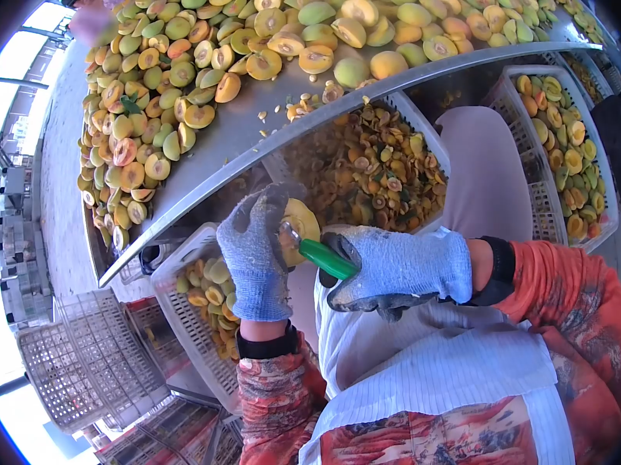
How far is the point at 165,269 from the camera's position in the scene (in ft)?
2.127

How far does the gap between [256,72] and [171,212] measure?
0.301 m

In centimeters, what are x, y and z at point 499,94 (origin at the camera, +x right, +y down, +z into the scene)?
(52.6, -39.6, 42.4)

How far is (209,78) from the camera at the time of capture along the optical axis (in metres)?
0.367

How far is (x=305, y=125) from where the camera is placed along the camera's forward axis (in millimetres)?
314

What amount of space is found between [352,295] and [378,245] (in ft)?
0.148

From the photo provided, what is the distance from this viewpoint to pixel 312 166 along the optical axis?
0.606 metres

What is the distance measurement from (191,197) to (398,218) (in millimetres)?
418

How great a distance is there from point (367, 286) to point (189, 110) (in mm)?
453

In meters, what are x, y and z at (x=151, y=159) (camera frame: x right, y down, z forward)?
(-0.341, -0.159, 0.411)

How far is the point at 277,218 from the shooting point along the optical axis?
204mm

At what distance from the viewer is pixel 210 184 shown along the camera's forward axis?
14.20 inches

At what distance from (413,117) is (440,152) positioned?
0.098 meters

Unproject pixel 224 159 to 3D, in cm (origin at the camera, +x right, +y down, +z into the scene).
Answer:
(-16.2, -13.7, 41.2)

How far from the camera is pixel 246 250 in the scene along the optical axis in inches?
7.63

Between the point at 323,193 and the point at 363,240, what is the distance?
39.0 centimetres

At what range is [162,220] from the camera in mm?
396

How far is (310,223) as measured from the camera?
0.773 ft
